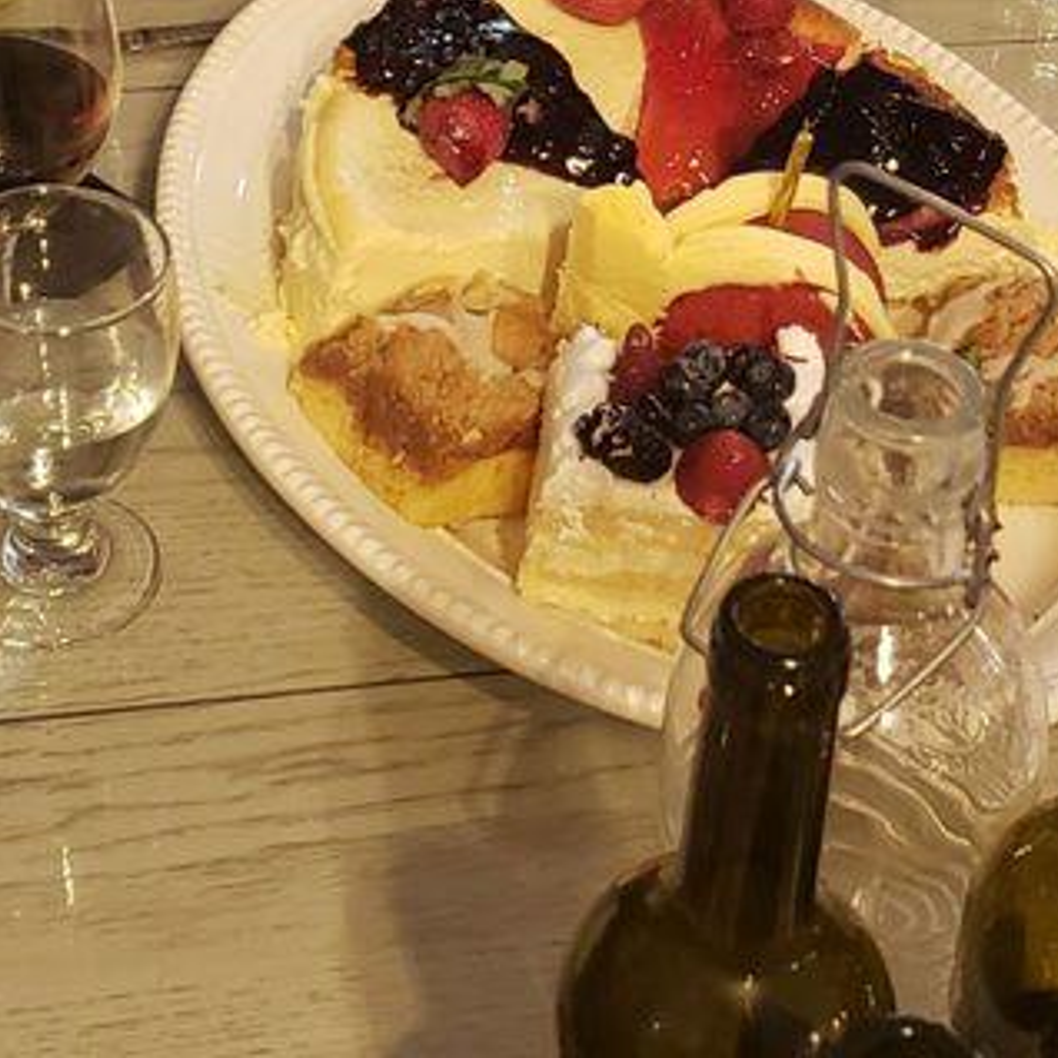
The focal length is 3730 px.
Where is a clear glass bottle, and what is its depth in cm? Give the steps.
Pixel: (903, 650)
Opposite edges: (876, 344), (923, 1009)
Span in the image = sqrt((923 - 876)**2 + (1009 - 344)**2) = 667 px
Real span ~ 18.3 cm
Distance from the camera = focal length * real span / span in the image = 3730 * 18.3 / 667 = 102.3 cm
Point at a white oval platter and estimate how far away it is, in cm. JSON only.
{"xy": [450, 573], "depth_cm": 121.4}
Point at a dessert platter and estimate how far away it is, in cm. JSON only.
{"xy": [640, 284], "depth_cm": 126.4}
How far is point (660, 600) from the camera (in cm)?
120.4
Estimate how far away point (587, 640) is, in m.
1.194
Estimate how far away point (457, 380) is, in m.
1.252
